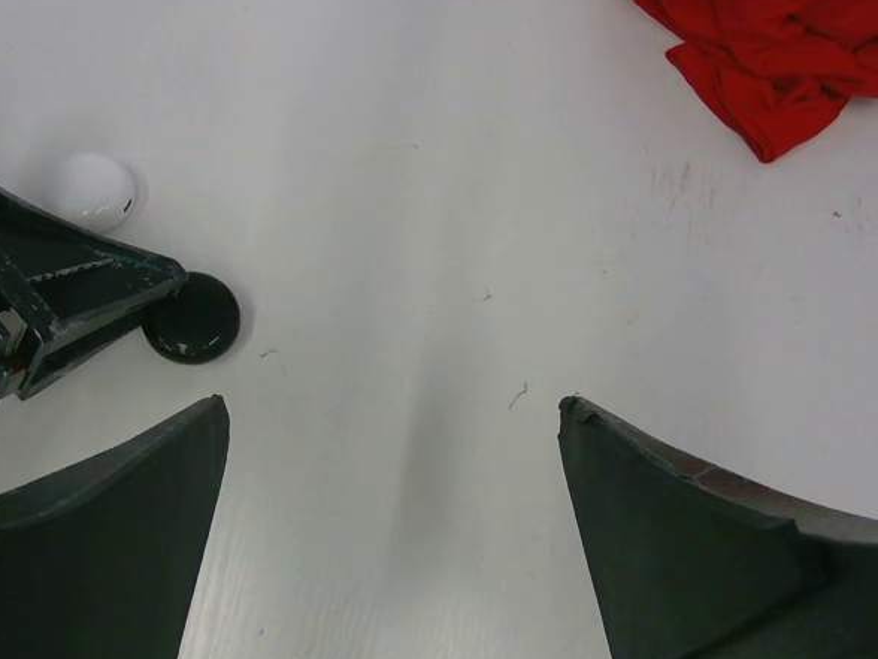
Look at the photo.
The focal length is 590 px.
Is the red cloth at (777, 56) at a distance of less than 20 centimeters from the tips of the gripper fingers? no
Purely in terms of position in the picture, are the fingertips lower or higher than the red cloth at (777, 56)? lower
